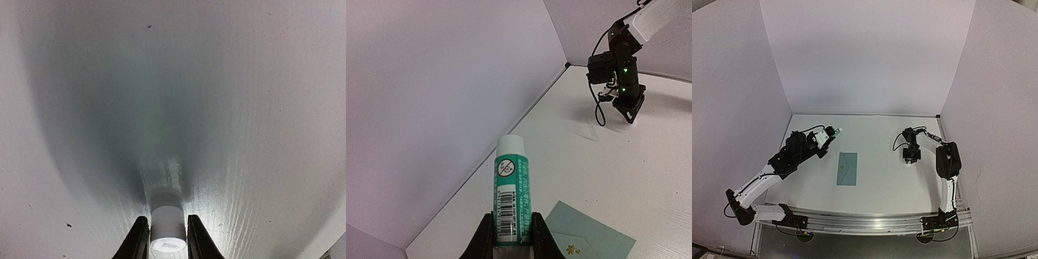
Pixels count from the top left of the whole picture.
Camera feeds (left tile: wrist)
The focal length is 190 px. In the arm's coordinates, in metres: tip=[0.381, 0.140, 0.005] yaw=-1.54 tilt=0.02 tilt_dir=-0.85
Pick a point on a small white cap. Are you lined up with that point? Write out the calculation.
Small white cap: at (166, 216)
Where the gripper would land: (168, 224)
Error right in the image ≈ -0.001 m
Error up in the image ≈ 0.012 m
Image right, in the arm's axes = (cos(yaw), sin(yaw)) = (cos(-1.54), sin(-1.54)) = (0.031, -1.000)
Image up, in the arm's axes = (-sin(yaw), cos(yaw)) = (1.000, 0.031)
Move = error right * image right + error up * image up = -0.001 * (0.031, -1.000) + 0.012 * (1.000, 0.031) = (0.012, 0.001) m
New position = tip + move = (0.381, 0.140) + (0.012, 0.001) = (0.393, 0.141) m
Length of the move = sqrt(0.012^2 + 0.001^2) = 0.012 m
Lined up (within 0.02 m)? 0.012 < 0.02, so yes
